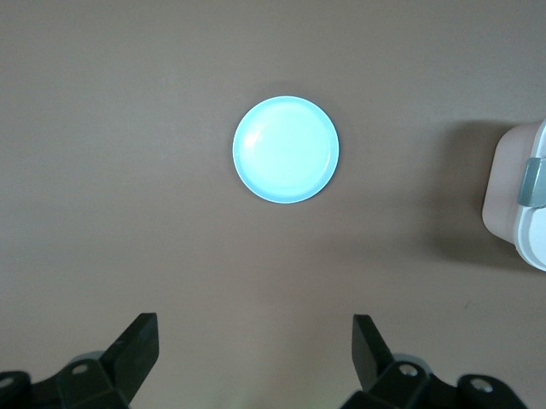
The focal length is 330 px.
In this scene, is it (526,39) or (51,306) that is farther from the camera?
(51,306)

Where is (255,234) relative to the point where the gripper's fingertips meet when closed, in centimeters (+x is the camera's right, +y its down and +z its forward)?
(-2.8, -1.2, 45.8)

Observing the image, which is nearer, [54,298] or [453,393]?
[453,393]

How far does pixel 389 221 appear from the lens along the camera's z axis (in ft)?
1.99

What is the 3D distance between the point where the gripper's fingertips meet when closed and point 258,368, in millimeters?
563

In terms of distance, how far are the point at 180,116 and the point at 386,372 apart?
0.58 meters

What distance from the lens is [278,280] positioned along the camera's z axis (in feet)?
2.08

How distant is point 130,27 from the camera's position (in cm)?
57.8

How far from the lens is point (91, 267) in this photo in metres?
0.65

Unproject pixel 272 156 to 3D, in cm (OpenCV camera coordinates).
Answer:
(-0.6, -9.3, 59.2)

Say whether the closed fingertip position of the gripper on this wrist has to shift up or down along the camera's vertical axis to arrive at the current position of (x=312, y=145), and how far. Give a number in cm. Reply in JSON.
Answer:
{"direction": "up", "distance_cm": 17.3}

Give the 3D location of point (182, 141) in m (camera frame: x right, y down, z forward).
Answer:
(-0.169, -0.123, 0.603)

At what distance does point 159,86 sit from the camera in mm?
591

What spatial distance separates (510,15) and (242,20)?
448 millimetres

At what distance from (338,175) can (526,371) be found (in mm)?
530

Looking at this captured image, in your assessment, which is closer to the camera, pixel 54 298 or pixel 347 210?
pixel 347 210

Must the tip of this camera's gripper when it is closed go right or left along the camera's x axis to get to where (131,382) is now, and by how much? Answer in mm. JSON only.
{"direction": "left", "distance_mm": 45}

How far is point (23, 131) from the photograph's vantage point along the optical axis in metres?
0.61

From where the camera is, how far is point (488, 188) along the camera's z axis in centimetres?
57.0

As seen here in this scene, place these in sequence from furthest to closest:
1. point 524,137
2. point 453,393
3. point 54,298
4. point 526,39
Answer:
point 54,298, point 526,39, point 524,137, point 453,393

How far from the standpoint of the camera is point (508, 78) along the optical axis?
0.56 m

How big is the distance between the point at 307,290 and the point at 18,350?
2.009 feet

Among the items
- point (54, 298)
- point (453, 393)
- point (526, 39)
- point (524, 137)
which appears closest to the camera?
point (453, 393)

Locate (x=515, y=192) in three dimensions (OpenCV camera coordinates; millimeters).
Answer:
(354, -22, 483)

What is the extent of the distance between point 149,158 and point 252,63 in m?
0.25

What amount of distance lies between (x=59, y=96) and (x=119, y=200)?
0.713ft

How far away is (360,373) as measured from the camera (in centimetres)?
13.6
